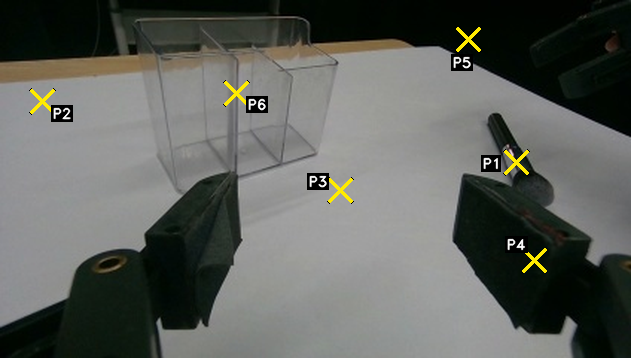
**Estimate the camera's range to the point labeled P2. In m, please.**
Around 0.289 m.

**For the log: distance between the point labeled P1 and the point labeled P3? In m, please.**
Around 0.185 m, point to point.

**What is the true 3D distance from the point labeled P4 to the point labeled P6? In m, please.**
Straight line: 0.180 m.

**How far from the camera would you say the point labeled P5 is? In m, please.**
0.967 m.

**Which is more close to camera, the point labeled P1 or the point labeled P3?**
The point labeled P3 is in front.

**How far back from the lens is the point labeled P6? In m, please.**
The depth is 0.202 m.

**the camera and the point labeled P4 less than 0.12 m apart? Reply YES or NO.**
YES

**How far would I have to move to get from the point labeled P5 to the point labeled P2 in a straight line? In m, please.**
~1.038 m

